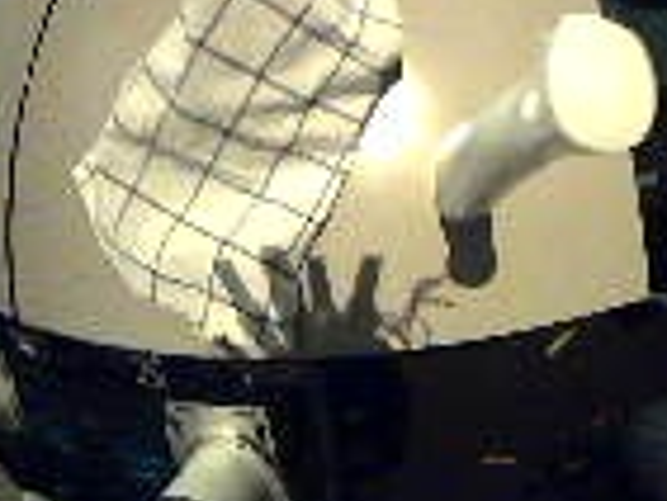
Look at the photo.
depth diff point <541, 399> - point <361, 181> (meters) ... 0.82
depth of point <565, 300> (meters) ... 0.35
dist point <447, 200> to point <437, 323> (meters) ... 0.13
point <437, 323> or point <447, 200> farther away ... point <437, 323>
proximity winner point <276, 16> vs point <333, 153> ... point <276, 16>
measured distance point <276, 16> to point <565, 300> (meters) ... 0.41
distance between point <333, 153> and point <361, 181> (meters) ... 0.04
